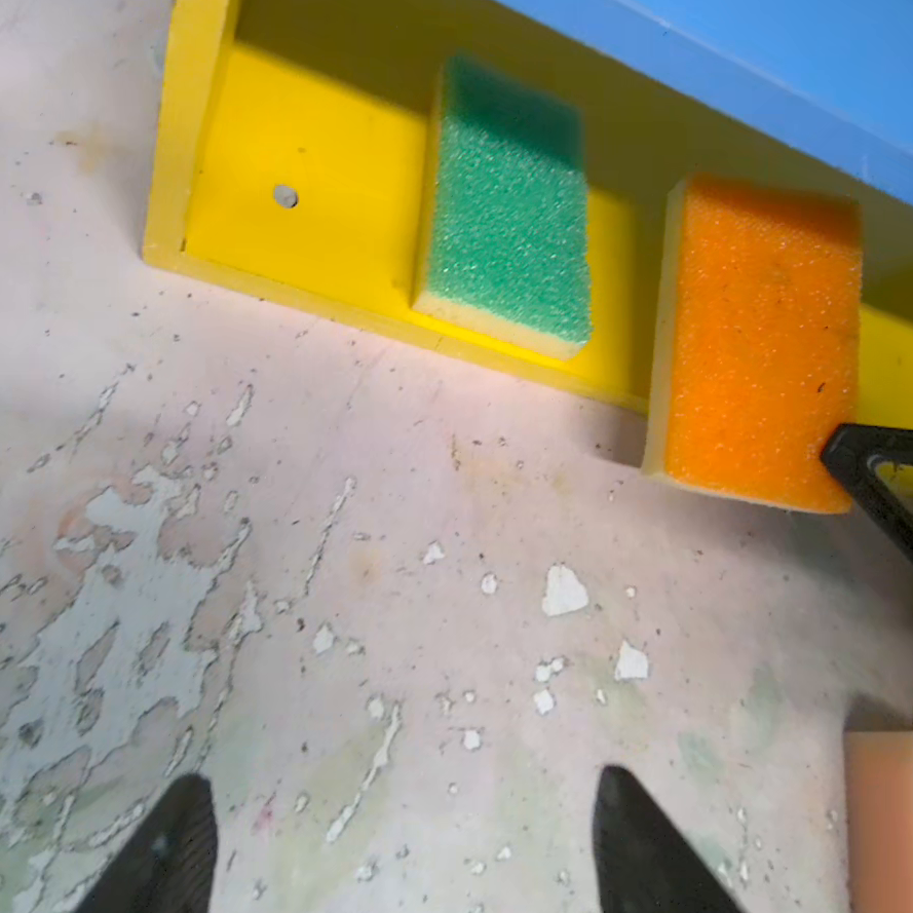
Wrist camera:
Query: Where is the green sponge located at 501,252 relative to the outer orange sponge located at 762,252 in the image, left or right?
Result: left
Query: Fingers open to 10 centimeters. Is the outer orange sponge located at 762,252 too wide for them?
Result: no
